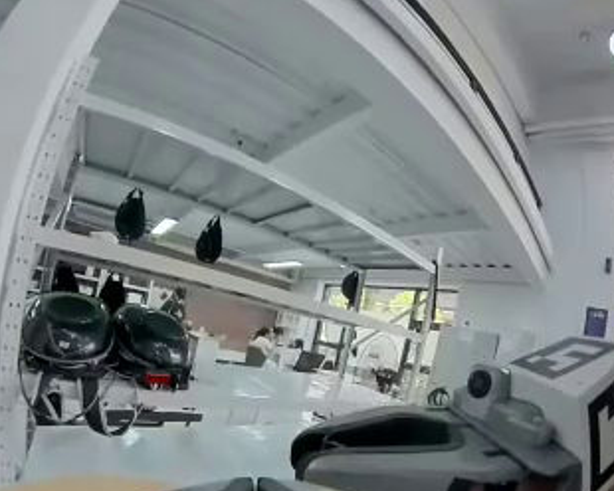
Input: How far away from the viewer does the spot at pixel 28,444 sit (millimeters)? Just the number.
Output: 740
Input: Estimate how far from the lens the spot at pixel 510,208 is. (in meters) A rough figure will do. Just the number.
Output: 2.58
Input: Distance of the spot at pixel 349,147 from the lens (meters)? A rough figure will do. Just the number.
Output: 2.60
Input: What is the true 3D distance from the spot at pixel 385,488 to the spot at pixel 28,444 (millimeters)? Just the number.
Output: 1539
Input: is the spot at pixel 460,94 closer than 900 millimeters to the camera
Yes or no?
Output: no
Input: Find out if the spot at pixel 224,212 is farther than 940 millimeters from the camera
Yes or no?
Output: yes
